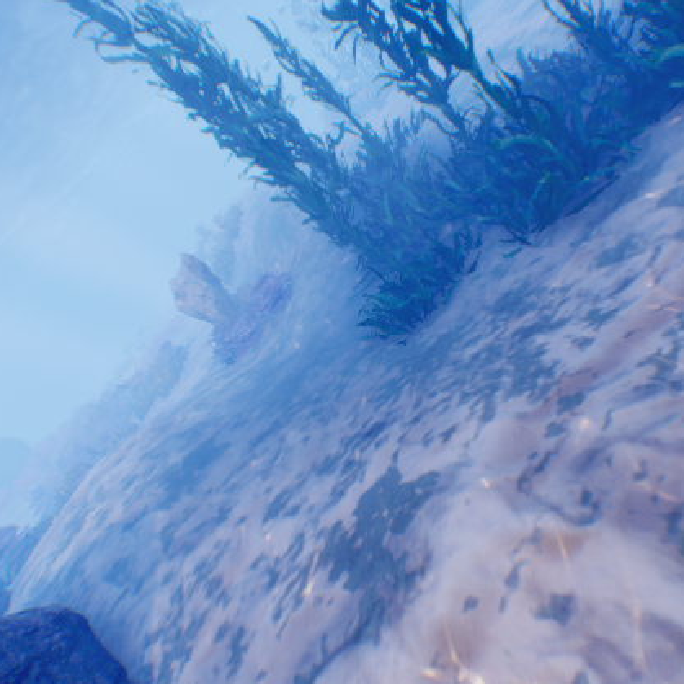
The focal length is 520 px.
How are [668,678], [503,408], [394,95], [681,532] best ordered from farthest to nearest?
[394,95] > [503,408] > [681,532] > [668,678]

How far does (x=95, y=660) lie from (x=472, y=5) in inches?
1098

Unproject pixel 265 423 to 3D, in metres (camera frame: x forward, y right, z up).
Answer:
(8.57, -1.20, -1.30)

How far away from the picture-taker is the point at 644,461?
305 centimetres

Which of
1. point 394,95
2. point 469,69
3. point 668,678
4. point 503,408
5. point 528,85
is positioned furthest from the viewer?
point 394,95

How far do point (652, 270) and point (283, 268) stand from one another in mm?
11448

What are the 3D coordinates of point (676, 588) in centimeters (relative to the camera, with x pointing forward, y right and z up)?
(254, 168, -123)

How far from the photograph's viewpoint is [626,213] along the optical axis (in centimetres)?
581

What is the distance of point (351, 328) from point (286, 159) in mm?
3263

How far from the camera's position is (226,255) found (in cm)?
2250

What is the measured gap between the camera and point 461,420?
15.2 ft

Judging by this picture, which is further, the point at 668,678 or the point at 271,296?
the point at 271,296

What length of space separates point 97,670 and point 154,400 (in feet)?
54.8

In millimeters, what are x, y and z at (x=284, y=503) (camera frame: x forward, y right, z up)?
(5980, -613, -1798)

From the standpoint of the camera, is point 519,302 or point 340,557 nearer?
point 340,557

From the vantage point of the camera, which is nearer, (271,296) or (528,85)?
(528,85)

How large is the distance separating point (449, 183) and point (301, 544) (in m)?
6.33

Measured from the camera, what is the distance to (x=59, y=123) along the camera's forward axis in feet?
111

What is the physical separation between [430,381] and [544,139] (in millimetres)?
3592

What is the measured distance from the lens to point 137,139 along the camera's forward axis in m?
60.9

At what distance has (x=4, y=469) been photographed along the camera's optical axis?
35.0m

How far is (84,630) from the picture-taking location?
6649mm

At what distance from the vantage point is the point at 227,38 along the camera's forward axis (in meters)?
61.7
